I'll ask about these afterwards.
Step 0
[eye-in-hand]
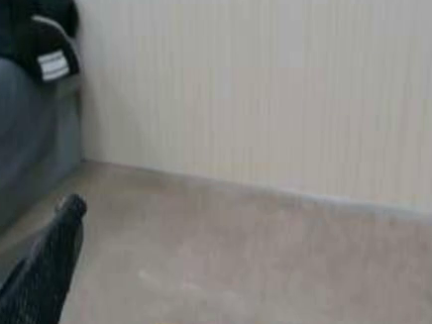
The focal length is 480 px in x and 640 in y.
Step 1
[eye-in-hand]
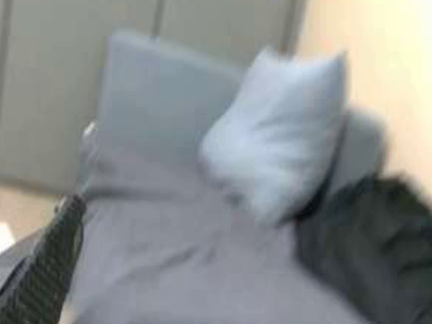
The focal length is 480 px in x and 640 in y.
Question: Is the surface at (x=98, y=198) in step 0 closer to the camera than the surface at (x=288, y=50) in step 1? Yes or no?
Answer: Yes

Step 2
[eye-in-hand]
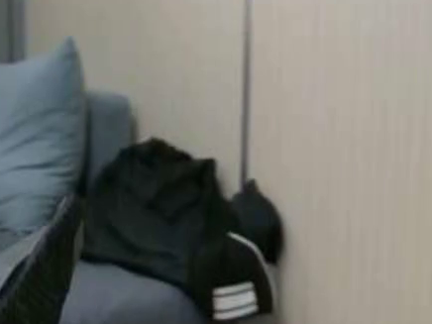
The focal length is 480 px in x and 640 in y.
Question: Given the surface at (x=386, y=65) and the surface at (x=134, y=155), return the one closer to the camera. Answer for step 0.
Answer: surface at (x=386, y=65)

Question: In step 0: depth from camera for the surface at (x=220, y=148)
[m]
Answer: 1.33

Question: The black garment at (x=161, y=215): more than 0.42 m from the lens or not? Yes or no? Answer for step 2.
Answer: Yes

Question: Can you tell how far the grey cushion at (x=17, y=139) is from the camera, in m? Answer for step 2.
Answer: 1.28

